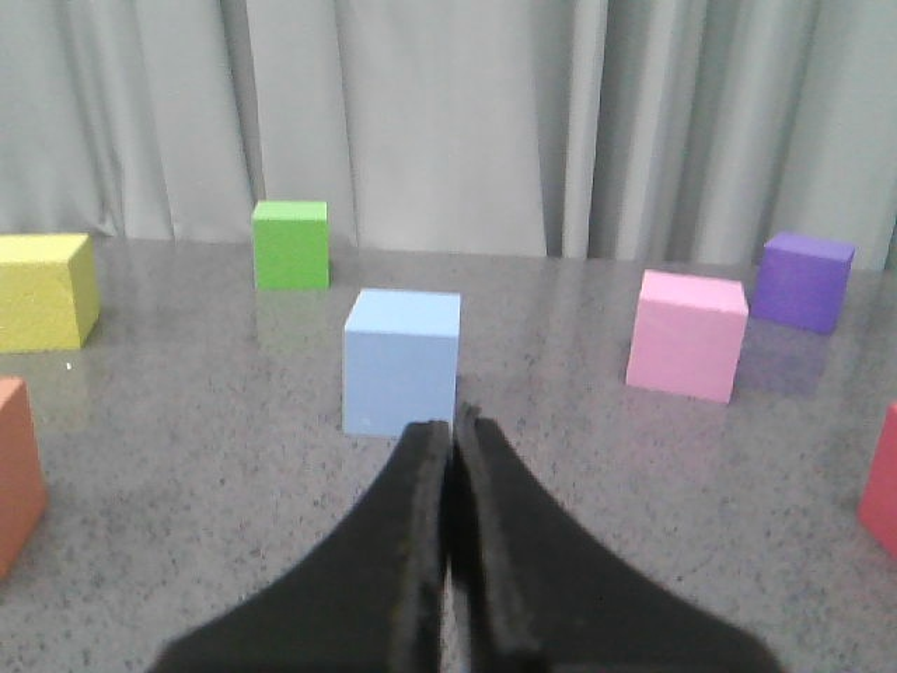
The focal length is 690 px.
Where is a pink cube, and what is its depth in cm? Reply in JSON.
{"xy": [690, 316], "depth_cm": 41.7}
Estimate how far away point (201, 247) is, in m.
0.689
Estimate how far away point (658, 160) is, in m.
0.700
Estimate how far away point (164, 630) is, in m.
0.248
